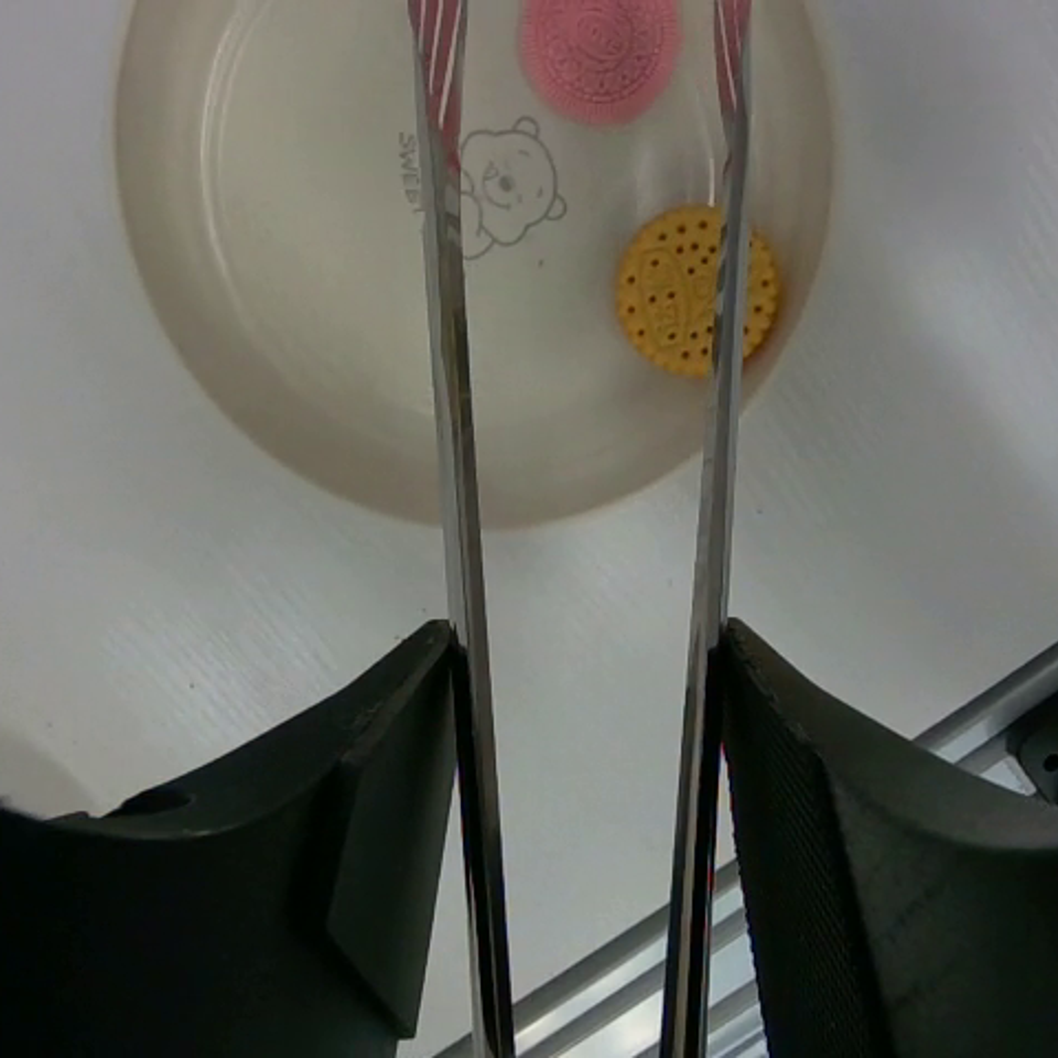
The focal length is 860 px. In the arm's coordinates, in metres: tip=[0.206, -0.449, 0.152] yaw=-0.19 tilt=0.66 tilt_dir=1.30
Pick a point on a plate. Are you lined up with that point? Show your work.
Plate: pixel (214, 331)
Going straight down, the gripper lands at: (564, 515)
Offset right in the picture ≈ -0.101 m
Offset up in the picture ≈ 0.055 m
Picture right, in the arm's axes = (cos(yaw), sin(yaw)) = (cos(-0.19), sin(-0.19)) = (0.982, -0.189)
Picture up, in the arm's axes = (-sin(yaw), cos(yaw)) = (0.189, 0.982)
Move = offset right × picture right + offset up × picture up = -0.101 × (0.982, -0.189) + 0.055 × (0.189, 0.982) = (-0.089, 0.073) m
Target = tip + move = (0.206, -0.449) + (-0.089, 0.073) = (0.117, -0.376) m
Distance to move = √((-0.089)² + 0.073²) = 0.115 m
Lined up (within 0.02 m)? 0.115 ≥ 0.02, so no
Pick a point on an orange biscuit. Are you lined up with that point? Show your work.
Orange biscuit: pixel (695, 287)
Going straight down, the gripper lands at: (564, 515)
Offset right in the picture ≈ 0.038 m
Offset up in the picture ≈ 0.065 m
Picture right, in the arm's axes = (cos(yaw), sin(yaw)) = (cos(-0.19), sin(-0.19)) = (0.982, -0.189)
Picture up, in the arm's axes = (-sin(yaw), cos(yaw)) = (0.189, 0.982)
Move = offset right × picture right + offset up × picture up = 0.038 × (0.982, -0.189) + 0.065 × (0.189, 0.982) = (0.050, 0.057) m
Target = tip + move = (0.206, -0.449) + (0.050, 0.057) = (0.256, -0.392) m
Distance to move = √(0.050² + 0.057²) = 0.076 m
Lined up (within 0.02 m)? 0.076 ≥ 0.02, so no
